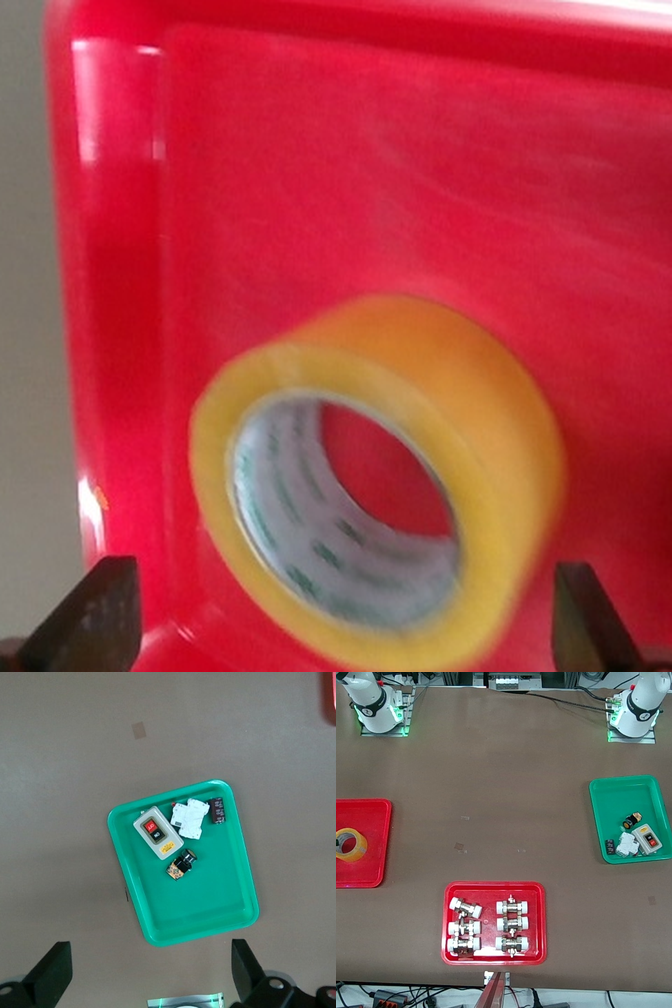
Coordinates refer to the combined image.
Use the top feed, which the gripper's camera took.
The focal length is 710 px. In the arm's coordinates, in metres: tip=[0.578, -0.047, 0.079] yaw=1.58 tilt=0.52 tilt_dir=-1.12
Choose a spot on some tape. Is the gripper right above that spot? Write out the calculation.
Tape: at (381, 487)
Spot straight below the gripper: (480, 428)
Offset right in the image ≈ -0.039 m
Offset up in the image ≈ -0.035 m
Image right, in the arm's axes = (cos(yaw), sin(yaw)) = (cos(1.58), sin(1.58)) = (-0.009, 1.000)
Image up, in the arm's axes = (-sin(yaw), cos(yaw)) = (-1.000, -0.009)
Move = offset right * image right + offset up * image up = -0.039 * (-0.009, 1.000) + (-0.035) * (-1.000, -0.009) = (0.035, -0.039) m
Goal = tip + move = (0.578, -0.047) + (0.035, -0.039) = (0.613, -0.086) m
Length of the move = sqrt(0.035^2 + (-0.039)^2) = 0.052 m
Lined up (within 0.02 m)? 0.052 >= 0.02, so no
